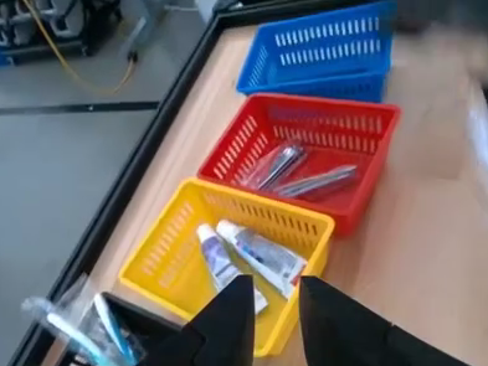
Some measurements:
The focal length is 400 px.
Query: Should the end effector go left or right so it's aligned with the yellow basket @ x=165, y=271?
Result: Confirmed: left.
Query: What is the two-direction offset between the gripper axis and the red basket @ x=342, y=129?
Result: Jog 3 inches to the right and 1 inch up.
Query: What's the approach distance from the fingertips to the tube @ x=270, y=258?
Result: Looks like 8 inches.
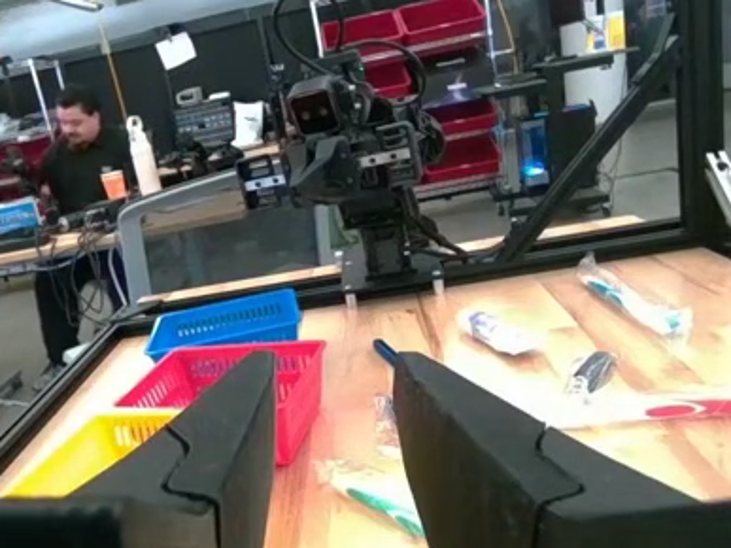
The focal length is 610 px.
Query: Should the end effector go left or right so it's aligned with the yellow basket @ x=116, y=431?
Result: Confirmed: left.
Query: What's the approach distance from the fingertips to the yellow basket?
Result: Looks like 12 inches.
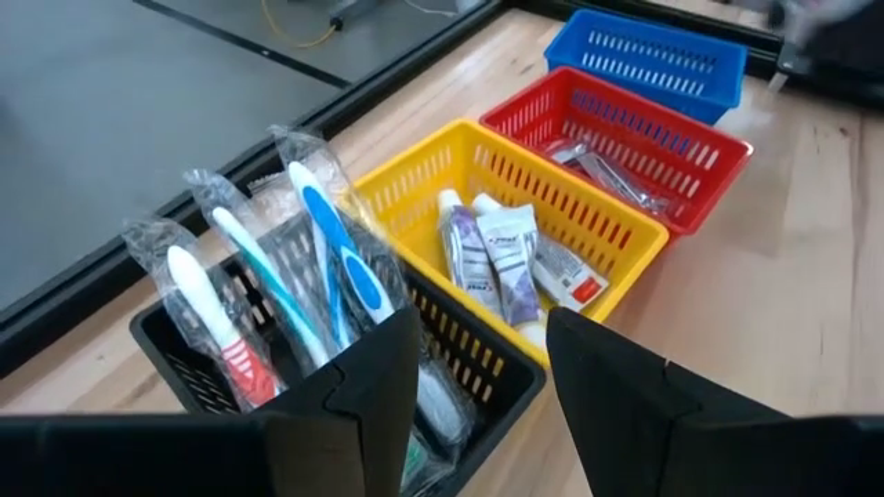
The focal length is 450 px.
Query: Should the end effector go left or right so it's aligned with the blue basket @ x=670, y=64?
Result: Confirmed: right.
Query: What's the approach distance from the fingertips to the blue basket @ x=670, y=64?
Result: Looks like 14 inches.
